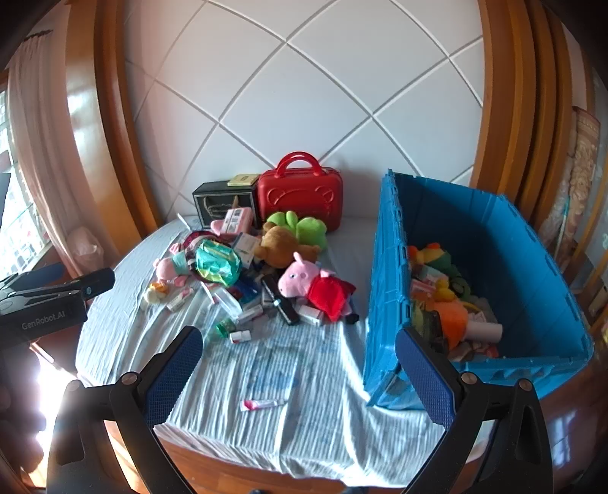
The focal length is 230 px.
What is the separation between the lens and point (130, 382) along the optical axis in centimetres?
5.3

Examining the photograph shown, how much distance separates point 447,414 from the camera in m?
0.05

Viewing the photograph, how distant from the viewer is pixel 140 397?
4.9 cm
